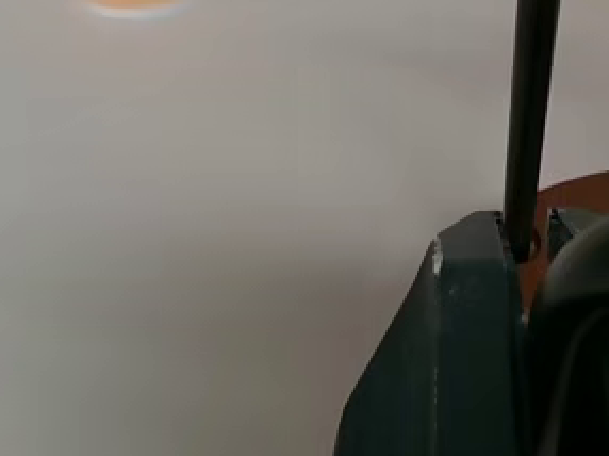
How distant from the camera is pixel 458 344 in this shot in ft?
0.221

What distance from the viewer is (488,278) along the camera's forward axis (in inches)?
2.89

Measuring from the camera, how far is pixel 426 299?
2.92 inches

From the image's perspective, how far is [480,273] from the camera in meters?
0.074
